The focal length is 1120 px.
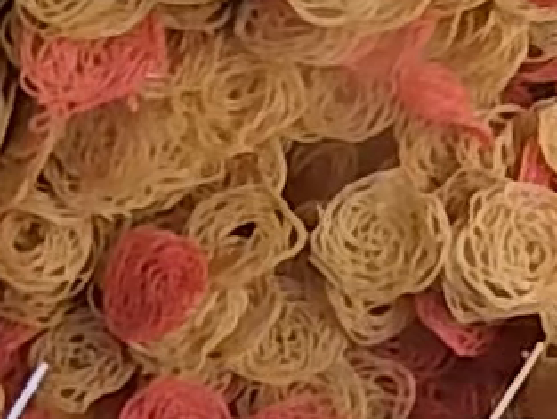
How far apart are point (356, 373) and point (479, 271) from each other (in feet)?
0.289

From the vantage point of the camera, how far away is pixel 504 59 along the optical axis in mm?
604

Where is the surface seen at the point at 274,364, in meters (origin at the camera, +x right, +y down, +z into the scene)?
(-0.002, 0.081, 0.582)

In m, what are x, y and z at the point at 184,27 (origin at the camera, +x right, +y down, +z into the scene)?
(-0.045, -0.086, 0.530)

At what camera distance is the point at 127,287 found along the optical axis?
57.1 centimetres

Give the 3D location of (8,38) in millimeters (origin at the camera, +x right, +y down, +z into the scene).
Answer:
(-130, -82, 534)

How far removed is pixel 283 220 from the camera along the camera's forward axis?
56.5 centimetres

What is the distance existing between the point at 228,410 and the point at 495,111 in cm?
21.4

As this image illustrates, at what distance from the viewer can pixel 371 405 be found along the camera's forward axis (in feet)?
1.930

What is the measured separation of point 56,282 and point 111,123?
0.287 ft

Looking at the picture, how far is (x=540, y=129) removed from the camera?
59.4cm

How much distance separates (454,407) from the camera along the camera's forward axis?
1.953 feet

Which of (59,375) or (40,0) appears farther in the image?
(59,375)

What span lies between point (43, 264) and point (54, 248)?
0.43 inches

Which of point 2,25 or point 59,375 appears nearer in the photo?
point 2,25

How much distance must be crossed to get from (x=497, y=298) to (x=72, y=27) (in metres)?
0.245

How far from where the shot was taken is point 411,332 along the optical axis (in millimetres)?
616

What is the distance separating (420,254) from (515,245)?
0.047 metres

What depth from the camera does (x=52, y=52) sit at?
1.666 ft

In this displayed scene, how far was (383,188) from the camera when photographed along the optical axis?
572 mm
